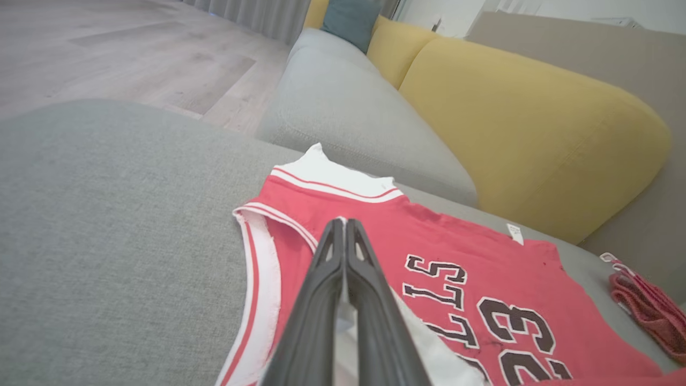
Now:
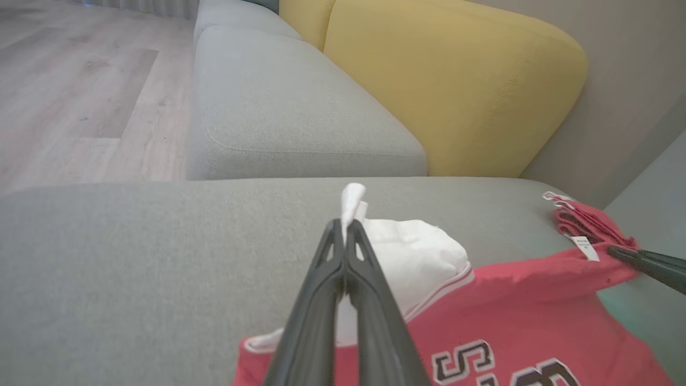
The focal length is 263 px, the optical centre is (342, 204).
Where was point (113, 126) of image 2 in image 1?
[200, 105]
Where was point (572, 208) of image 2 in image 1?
[633, 275]
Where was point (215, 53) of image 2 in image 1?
[304, 64]
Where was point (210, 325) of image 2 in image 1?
[239, 231]
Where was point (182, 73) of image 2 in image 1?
[269, 82]
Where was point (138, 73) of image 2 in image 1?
[234, 72]
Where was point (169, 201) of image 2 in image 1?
[236, 140]
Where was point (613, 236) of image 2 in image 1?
[677, 315]
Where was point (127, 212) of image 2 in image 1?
[200, 135]
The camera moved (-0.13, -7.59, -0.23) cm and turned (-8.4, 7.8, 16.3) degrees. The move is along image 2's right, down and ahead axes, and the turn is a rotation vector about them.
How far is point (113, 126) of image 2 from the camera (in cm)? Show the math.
Match in image 1: (200, 105)
Lens distortion: too large to triangulate
Estimated depth ~ 98.2 cm
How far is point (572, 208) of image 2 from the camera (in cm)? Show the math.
Match in image 1: (633, 275)
Lens distortion: too large to triangulate
Estimated depth ~ 42.0 cm
